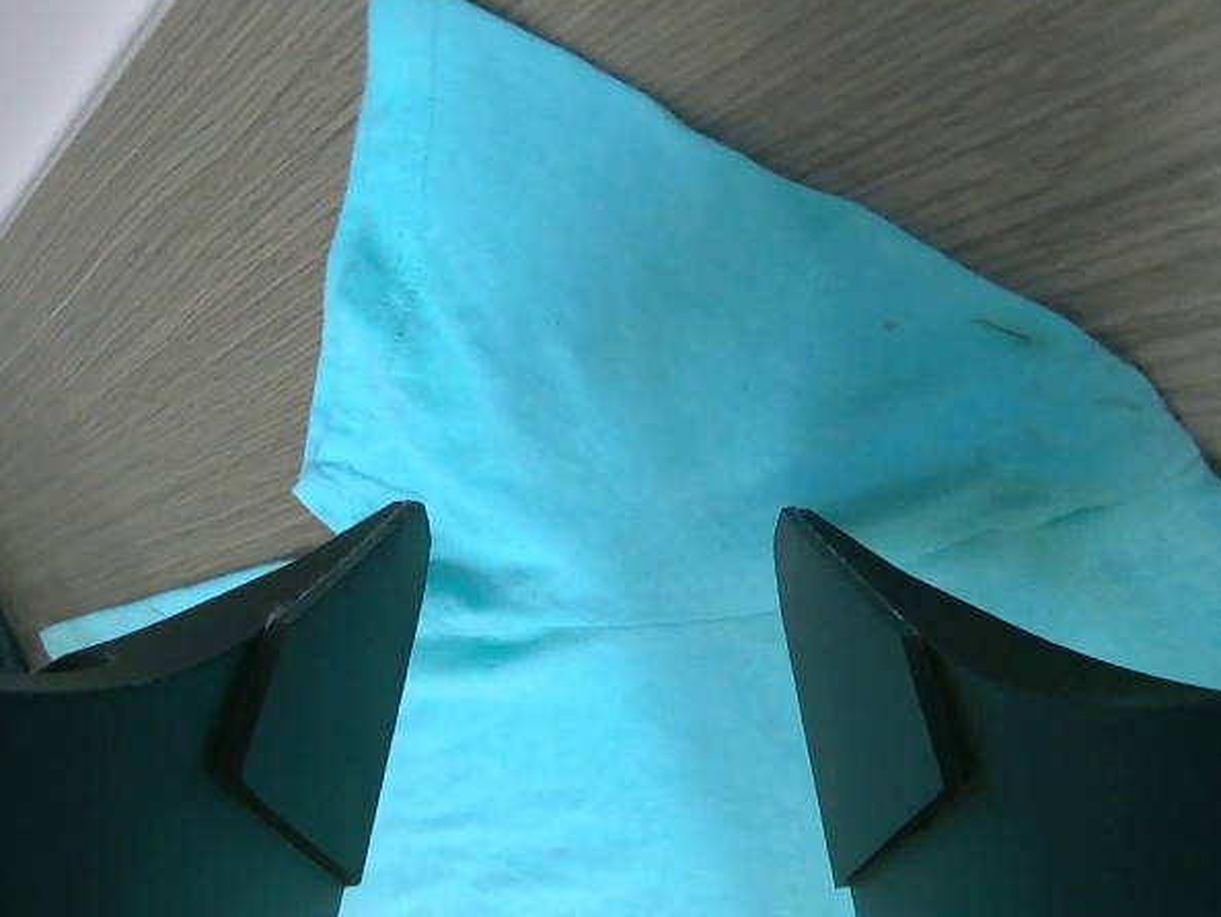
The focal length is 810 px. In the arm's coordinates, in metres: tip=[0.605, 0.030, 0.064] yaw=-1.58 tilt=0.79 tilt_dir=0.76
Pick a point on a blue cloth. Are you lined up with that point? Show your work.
Blue cloth: at (615, 342)
Going straight down, the gripper lands at: (694, 460)
Gap right in the picture ~ -0.020 m
Gap up in the picture ~ 0.024 m
Picture right, in the arm's axes = (cos(yaw), sin(yaw)) = (cos(-1.58), sin(-1.58)) = (-0.009, -1.000)
Picture up, in the arm's axes = (-sin(yaw), cos(yaw)) = (1.000, -0.009)
Move = gap right * picture right + gap up * picture up = -0.020 * (-0.009, -1.000) + 0.024 * (1.000, -0.009) = (0.024, 0.020) m
Goal = tip + move = (0.605, 0.030) + (0.024, 0.020) = (0.629, 0.050) m
Length of the move = sqrt(0.024**2 + 0.020**2) = 0.031 m
Lined up (within 0.02 m)? 0.031 >= 0.02, so no
